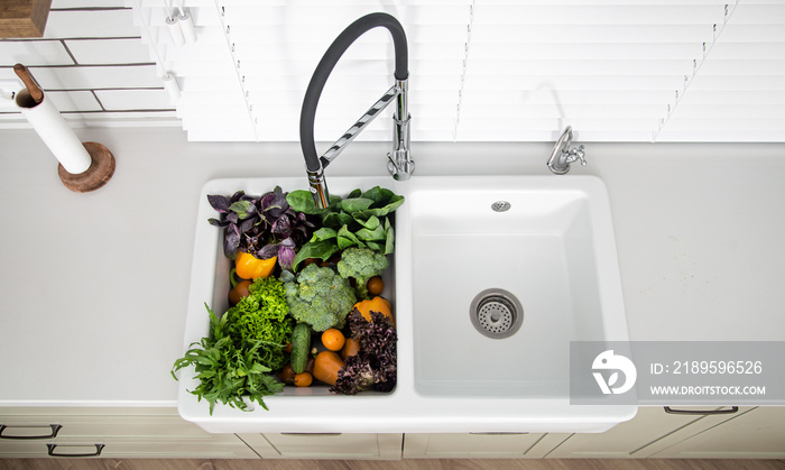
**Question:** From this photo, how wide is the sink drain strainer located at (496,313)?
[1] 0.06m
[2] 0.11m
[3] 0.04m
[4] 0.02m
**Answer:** [2]

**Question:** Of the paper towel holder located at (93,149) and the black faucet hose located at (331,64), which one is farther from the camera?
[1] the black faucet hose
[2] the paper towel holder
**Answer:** [2]

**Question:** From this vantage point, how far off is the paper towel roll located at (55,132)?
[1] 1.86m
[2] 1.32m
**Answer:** [2]

